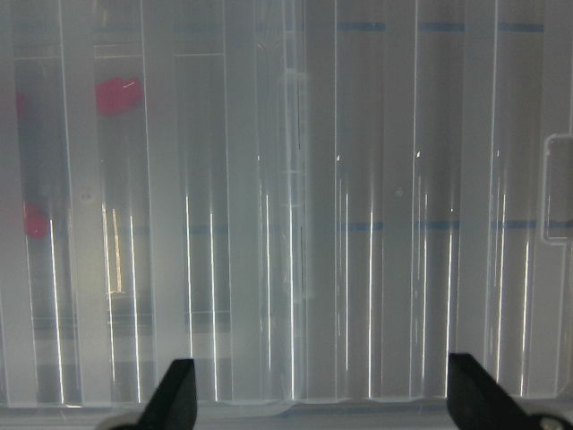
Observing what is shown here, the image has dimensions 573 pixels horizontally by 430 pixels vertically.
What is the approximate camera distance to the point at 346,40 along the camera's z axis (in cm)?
49.5

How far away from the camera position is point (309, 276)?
0.519m

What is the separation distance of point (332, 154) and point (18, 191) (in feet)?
1.228

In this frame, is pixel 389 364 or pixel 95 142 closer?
pixel 95 142

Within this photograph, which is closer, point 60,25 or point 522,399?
point 60,25

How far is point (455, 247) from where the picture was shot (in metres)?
0.525

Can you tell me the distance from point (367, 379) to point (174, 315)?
25.7 cm

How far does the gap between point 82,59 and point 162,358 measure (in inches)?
14.45

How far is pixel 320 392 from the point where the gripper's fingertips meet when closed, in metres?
0.407

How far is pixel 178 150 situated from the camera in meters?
0.493

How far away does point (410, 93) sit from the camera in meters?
0.505

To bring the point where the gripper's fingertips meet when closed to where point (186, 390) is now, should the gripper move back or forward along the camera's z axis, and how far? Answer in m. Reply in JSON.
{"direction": "back", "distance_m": 0.027}

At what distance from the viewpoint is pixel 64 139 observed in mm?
485

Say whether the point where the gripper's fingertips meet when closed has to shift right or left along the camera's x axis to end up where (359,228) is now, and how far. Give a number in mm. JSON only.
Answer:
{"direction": "right", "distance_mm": 76}

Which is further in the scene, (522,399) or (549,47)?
(522,399)

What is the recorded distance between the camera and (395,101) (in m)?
0.505

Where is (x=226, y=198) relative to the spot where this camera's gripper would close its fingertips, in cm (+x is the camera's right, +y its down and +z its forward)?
(-8.6, -7.8, 34.1)

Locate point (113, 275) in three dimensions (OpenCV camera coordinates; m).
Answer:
(-0.211, 0.073, 0.502)

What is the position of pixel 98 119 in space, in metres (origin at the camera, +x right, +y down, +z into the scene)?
(-0.221, -0.111, 0.485)

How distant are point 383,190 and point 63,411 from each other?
0.478 metres

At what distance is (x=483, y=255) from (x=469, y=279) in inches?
1.38

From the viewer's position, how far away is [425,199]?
51.7 centimetres

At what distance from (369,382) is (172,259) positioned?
29.4 cm

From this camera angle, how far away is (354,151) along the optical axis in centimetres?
50.8

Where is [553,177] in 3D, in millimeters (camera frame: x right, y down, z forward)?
(334, -47, 523)
